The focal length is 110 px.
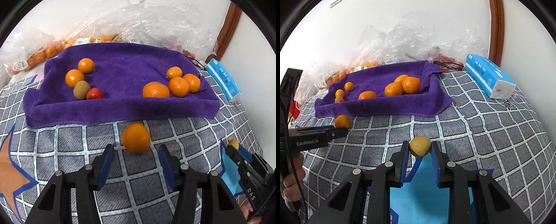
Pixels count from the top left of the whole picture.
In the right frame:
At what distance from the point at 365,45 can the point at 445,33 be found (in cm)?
35.3

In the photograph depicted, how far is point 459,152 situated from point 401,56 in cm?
34.7

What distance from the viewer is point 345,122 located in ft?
0.561

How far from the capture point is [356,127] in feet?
0.606

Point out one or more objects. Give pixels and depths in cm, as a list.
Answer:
- small yellow fruit (420, 146): 10.6 cm
- towel (392, 107): 18.9 cm
- loose orange (342, 121): 16.8 cm

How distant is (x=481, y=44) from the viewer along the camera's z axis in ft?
1.231

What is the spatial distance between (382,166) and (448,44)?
0.480 metres

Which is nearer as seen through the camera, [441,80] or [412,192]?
[412,192]

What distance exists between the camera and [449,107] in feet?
0.648

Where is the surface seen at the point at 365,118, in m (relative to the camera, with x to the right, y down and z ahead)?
(-0.115, 0.001, 0.201)

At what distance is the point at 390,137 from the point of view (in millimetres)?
163

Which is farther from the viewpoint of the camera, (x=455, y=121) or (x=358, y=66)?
(x=358, y=66)

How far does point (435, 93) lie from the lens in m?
0.182

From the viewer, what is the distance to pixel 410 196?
98 millimetres

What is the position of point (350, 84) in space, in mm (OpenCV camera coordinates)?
(-222, -104, 274)

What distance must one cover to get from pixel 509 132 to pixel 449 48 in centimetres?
38.3

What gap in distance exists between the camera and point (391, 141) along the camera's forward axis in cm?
16.0

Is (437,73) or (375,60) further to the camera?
(375,60)
